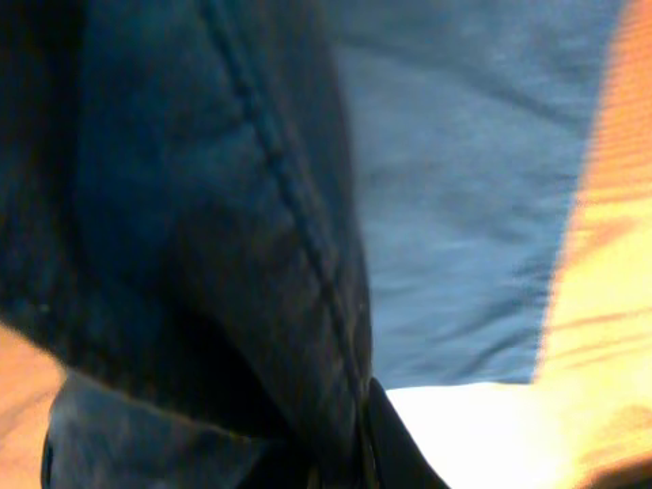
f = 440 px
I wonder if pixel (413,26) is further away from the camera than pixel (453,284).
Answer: Nope.
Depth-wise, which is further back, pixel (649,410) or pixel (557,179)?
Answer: Pixel (649,410).
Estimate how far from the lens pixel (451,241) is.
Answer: About 0.253 m.
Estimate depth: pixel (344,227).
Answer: About 0.242 m.
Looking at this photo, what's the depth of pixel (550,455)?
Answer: About 0.303 m.
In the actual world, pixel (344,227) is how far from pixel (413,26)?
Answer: About 0.107 m.
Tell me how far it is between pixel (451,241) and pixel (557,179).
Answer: About 0.070 m.
